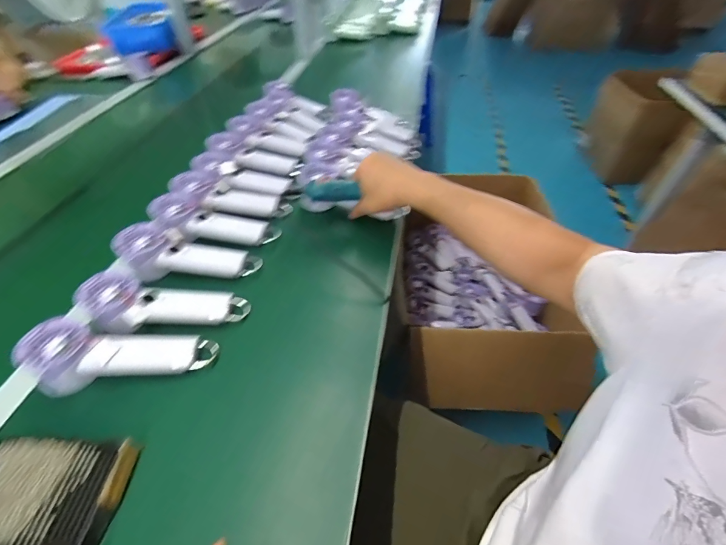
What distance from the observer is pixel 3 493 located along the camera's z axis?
1.114ft

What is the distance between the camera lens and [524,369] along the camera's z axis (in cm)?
85.7

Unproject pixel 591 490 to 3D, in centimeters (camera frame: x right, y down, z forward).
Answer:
(19.3, 18.5, 30.9)

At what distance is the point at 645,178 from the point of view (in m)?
1.977

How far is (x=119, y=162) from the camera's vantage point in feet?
4.090

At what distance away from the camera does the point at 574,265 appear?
0.446 m

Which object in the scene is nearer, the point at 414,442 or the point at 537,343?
the point at 414,442

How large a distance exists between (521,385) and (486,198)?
55.7 centimetres

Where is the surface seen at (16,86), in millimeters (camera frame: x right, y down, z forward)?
(-1043, -560, 1100)

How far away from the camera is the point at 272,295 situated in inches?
23.81

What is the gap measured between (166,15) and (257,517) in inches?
64.97

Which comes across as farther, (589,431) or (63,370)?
(63,370)

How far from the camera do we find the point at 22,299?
1.016 meters

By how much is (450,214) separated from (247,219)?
331 mm

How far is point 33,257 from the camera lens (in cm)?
104.8

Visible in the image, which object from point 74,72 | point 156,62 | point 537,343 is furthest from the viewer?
point 156,62

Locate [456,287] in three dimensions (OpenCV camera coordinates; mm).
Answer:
(344, 57, 1340)

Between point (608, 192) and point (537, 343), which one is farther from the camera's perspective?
point (608, 192)

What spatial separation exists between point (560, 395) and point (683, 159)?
85.2 cm

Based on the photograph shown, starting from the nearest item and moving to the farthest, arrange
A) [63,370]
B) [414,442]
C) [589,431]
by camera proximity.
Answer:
[589,431]
[63,370]
[414,442]

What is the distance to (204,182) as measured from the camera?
2.115 ft

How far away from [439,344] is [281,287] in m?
0.424

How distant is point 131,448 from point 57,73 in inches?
55.16
